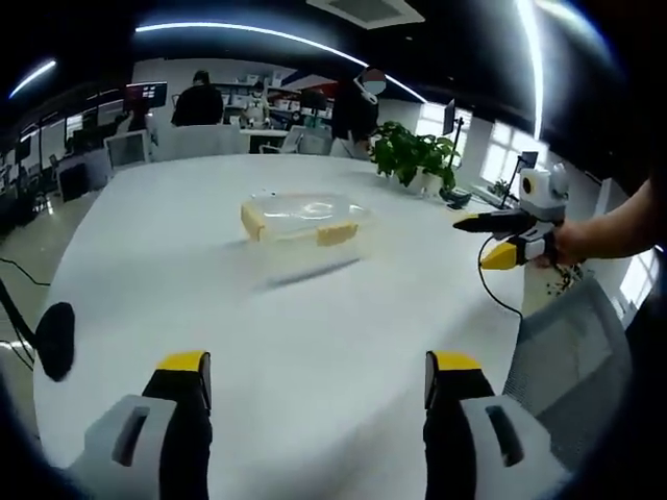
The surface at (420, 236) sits 48 centimetres from the camera.
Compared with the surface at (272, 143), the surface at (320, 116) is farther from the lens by 101 centimetres.
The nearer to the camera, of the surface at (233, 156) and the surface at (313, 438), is the surface at (313, 438).
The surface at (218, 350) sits 17 centimetres from the camera.
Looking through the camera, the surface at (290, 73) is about 452 centimetres away.
